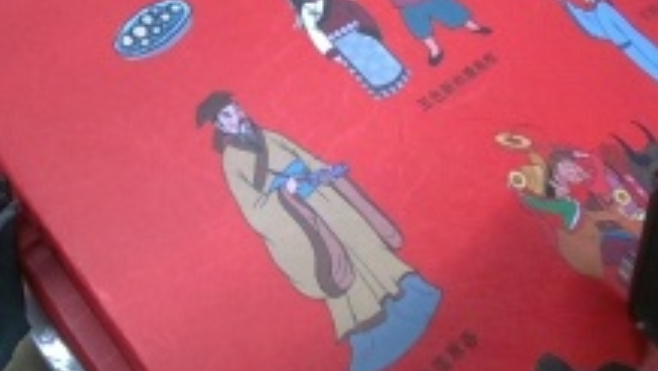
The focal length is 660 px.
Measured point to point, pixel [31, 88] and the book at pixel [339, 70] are 4.4 centimetres apart.
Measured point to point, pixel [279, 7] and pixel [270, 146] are 2.5 centimetres apart.
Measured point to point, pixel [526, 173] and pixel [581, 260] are 1.4 centimetres apart.
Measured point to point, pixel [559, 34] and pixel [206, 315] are 7.7 centimetres apart.
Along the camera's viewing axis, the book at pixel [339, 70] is 9.9 centimetres out.
